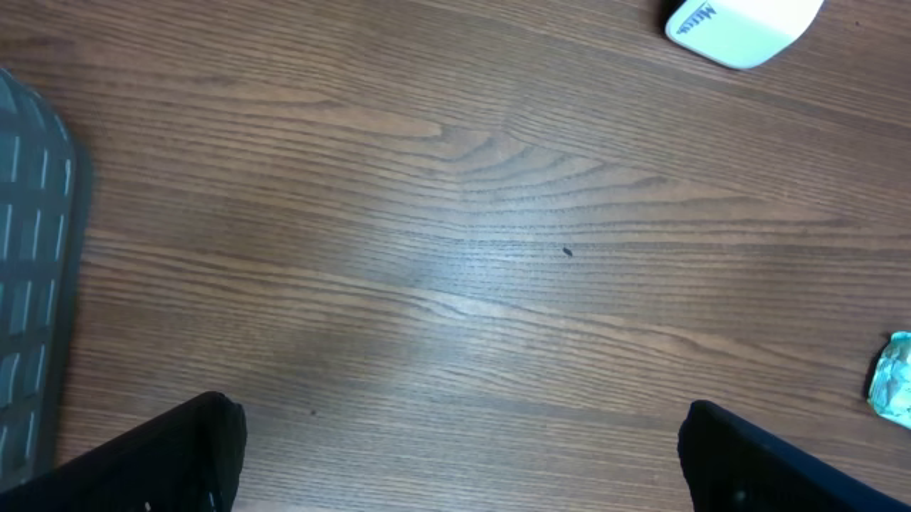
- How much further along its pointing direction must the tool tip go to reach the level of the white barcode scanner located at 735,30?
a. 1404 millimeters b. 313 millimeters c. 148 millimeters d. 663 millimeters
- b.
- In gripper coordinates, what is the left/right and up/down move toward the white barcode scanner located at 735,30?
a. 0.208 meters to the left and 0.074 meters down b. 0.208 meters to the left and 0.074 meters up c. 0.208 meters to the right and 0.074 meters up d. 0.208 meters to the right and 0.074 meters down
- c.
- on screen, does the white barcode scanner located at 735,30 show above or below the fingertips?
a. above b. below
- a.
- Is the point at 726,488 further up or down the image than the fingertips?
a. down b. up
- a.
